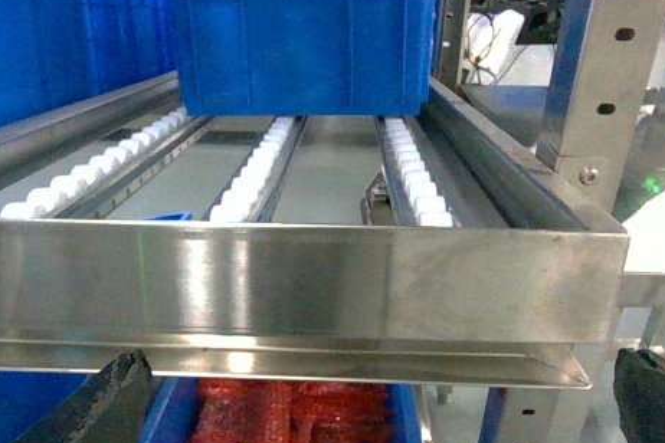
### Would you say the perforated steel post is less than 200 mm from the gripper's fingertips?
no

